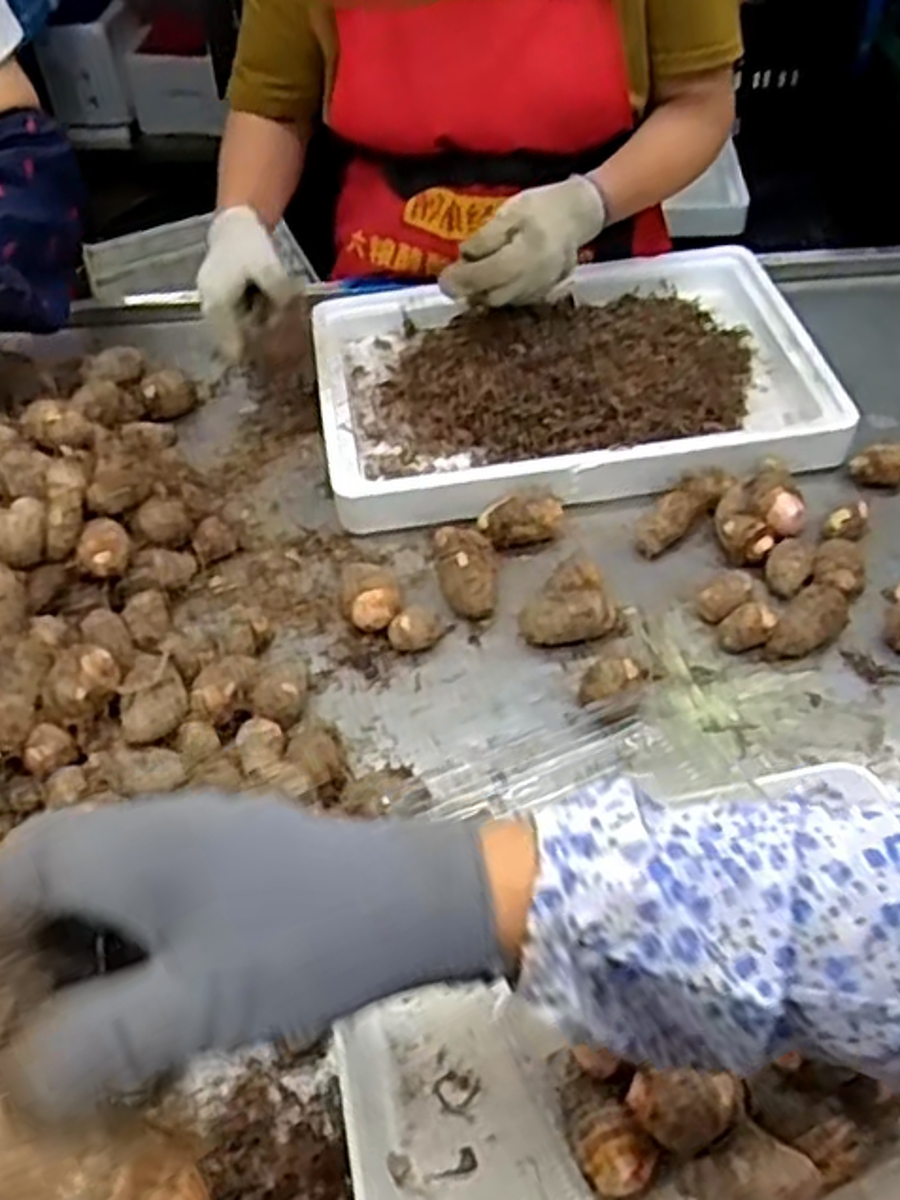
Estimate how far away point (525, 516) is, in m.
0.836
